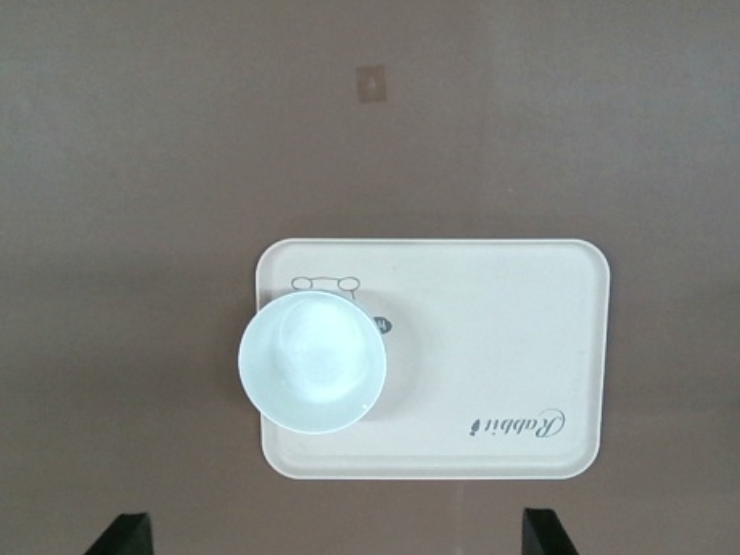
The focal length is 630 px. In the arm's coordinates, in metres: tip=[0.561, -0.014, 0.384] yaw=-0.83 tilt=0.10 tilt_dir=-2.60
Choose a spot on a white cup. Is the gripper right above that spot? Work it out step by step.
White cup: at (312, 361)
Spot straight below the gripper: (377, 276)
Gap right in the image: about -0.057 m
Gap up in the image: about -0.071 m
Image right, in the arm's axes = (cos(yaw), sin(yaw)) = (cos(-0.83), sin(-0.83)) = (0.675, -0.738)
Image up, in the arm's axes = (-sin(yaw), cos(yaw)) = (0.738, 0.675)
Move = gap right * image right + gap up * image up = -0.057 * (0.675, -0.738) + (-0.071) * (0.738, 0.675) = (-0.091, -0.006) m
Goal = tip + move = (0.561, -0.014) + (-0.091, -0.006) = (0.470, -0.020) m
Length of the move = sqrt((-0.091)^2 + (-0.006)^2) = 0.091 m
Lined up (within 0.02 m)? 0.091 >= 0.02, so no
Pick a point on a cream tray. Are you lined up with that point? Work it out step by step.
Cream tray: at (504, 330)
Spot straight below the gripper: (377, 276)
Gap right in the image: about 0.113 m
Gap up in the image: about -0.050 m
Image right, in the arm's axes = (cos(yaw), sin(yaw)) = (cos(-0.83), sin(-0.83)) = (0.675, -0.738)
Image up, in the arm's axes = (-sin(yaw), cos(yaw)) = (0.738, 0.675)
Move = gap right * image right + gap up * image up = 0.113 * (0.675, -0.738) + (-0.050) * (0.738, 0.675) = (0.039, -0.117) m
Goal = tip + move = (0.561, -0.014) + (0.039, -0.117) = (0.600, -0.131) m
Length of the move = sqrt(0.039^2 + (-0.117)^2) = 0.123 m
Lined up (within 0.02 m)? 0.123 >= 0.02, so no
